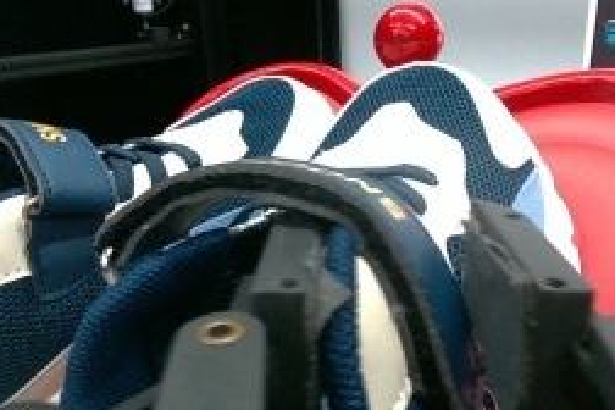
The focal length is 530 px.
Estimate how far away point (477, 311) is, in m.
0.096
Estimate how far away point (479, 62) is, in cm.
150.0
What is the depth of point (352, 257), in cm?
9.2
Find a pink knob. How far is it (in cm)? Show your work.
Location: (408, 30)
Edge pixels: (373, 39), (441, 27)
Span in pixels = √((441 − 373)² + (39 − 27)²) = 69 px
True span ≈ 3.0 cm
Distance from the camera = focal length × true span ÷ span in pixels = 530 × 3.0 ÷ 69 = 23.0 cm
